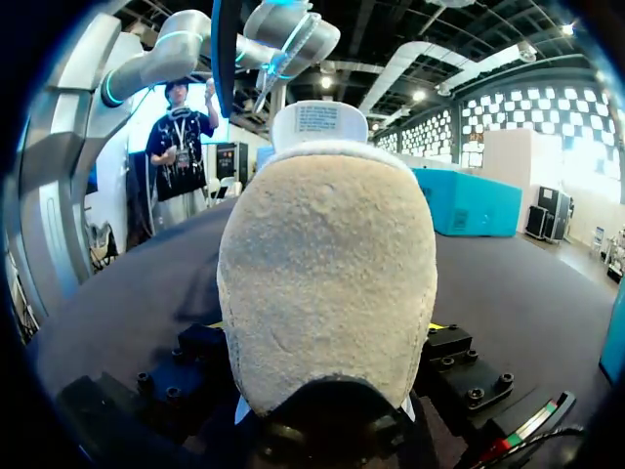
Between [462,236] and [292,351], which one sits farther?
[462,236]

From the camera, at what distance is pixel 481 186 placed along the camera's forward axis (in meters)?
0.354

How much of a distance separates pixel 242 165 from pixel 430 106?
629.2 cm

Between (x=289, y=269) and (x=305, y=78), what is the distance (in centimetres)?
712.9

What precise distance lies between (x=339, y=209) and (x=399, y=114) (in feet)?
26.263

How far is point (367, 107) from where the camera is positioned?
6082 mm

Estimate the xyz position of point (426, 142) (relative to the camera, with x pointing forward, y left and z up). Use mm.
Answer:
(5888, -3441, 3376)

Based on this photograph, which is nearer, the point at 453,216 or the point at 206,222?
the point at 453,216

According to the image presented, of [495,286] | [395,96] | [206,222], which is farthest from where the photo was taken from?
[395,96]

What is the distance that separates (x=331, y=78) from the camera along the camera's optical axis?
16.280 ft

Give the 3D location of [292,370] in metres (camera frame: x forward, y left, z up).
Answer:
(0.046, 0.009, -0.034)

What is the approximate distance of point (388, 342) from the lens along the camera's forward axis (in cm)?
5.0

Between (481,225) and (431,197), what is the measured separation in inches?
5.79

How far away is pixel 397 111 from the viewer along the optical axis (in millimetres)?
6060

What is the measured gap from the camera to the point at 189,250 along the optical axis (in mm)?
283

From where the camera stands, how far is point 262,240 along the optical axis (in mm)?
52

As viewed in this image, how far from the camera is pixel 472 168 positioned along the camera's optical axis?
4615 millimetres

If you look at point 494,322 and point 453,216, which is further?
point 453,216

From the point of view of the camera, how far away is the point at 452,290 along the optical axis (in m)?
0.199

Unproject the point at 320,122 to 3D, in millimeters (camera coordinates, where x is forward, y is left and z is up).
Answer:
(135, 4, 88)

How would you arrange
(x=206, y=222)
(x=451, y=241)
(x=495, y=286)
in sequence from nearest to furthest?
(x=495, y=286) < (x=451, y=241) < (x=206, y=222)

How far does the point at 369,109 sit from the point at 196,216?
304.64 inches
